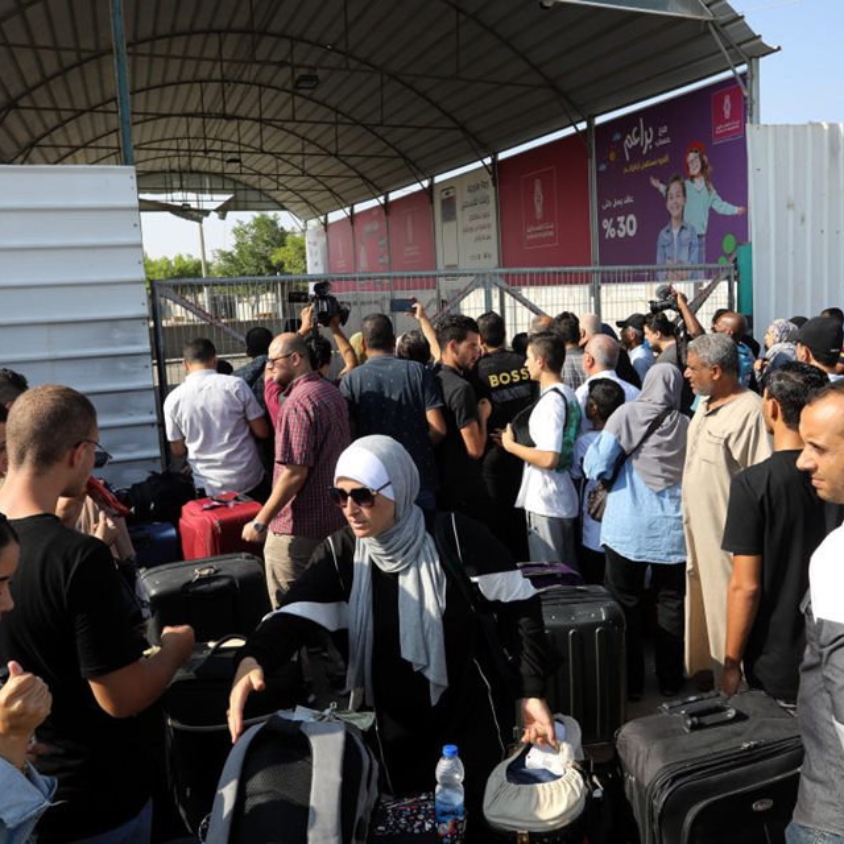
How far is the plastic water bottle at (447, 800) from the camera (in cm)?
215.2
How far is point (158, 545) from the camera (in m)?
4.902
